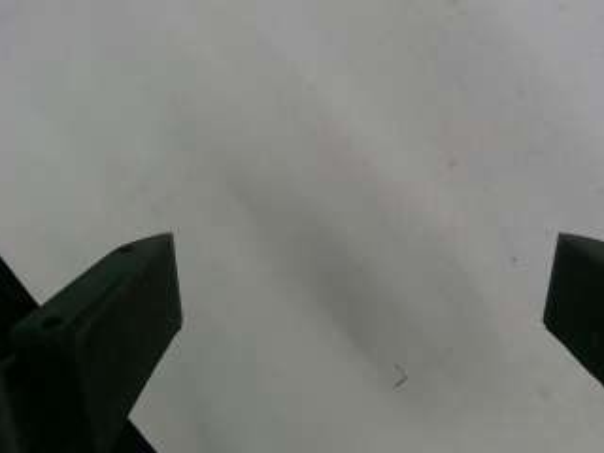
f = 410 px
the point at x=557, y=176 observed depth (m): 0.144
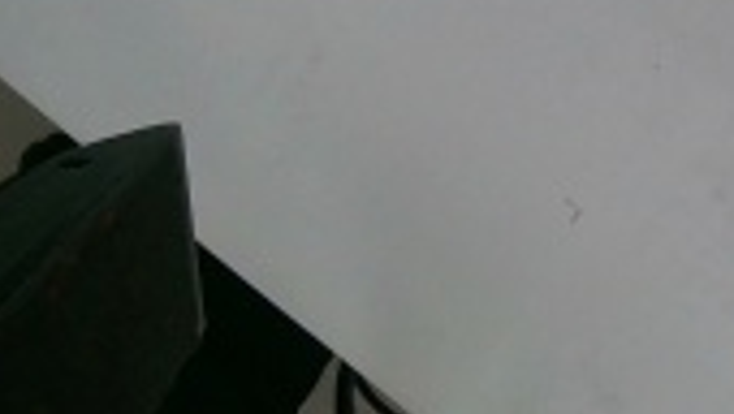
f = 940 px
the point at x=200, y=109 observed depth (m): 0.369
